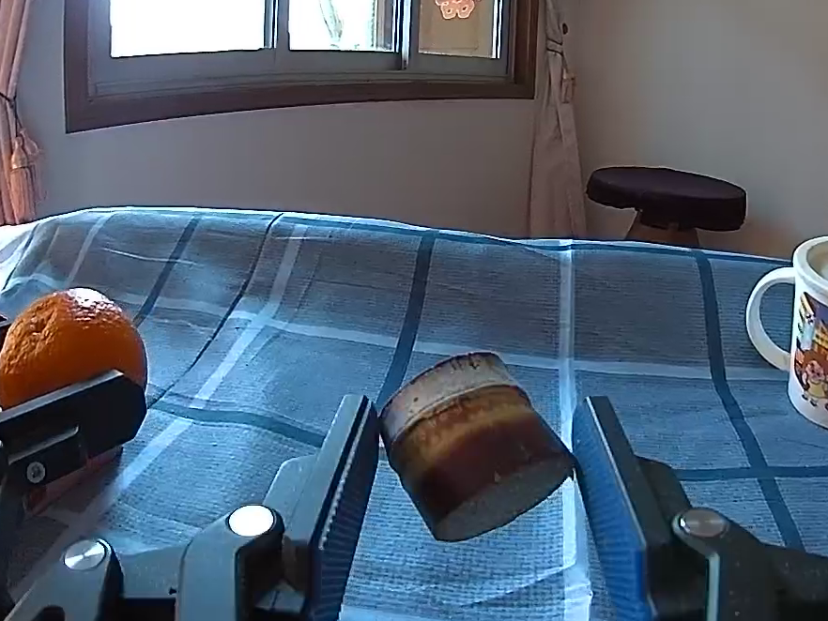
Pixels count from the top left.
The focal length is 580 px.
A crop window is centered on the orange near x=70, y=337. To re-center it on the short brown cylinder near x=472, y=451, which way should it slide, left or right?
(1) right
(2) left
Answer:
(1) right
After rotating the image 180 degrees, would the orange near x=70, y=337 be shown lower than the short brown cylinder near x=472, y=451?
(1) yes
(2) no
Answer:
(1) yes
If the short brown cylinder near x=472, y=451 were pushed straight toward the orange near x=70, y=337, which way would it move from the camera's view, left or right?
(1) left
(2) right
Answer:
(1) left
